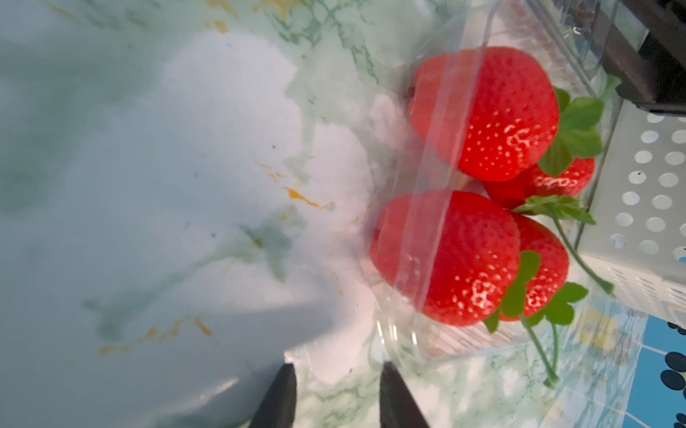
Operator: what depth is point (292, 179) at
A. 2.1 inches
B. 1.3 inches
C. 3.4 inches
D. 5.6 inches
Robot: C
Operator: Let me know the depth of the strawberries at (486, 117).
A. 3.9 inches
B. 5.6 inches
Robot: A
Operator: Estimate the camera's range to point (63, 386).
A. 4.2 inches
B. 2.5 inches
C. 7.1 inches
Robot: B
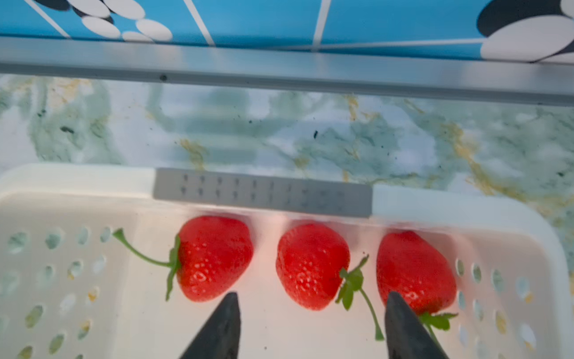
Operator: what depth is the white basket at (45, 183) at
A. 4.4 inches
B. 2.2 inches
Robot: A
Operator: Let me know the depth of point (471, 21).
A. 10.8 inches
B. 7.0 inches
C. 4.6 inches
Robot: B
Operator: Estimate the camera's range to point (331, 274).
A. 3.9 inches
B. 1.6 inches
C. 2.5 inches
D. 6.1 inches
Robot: D
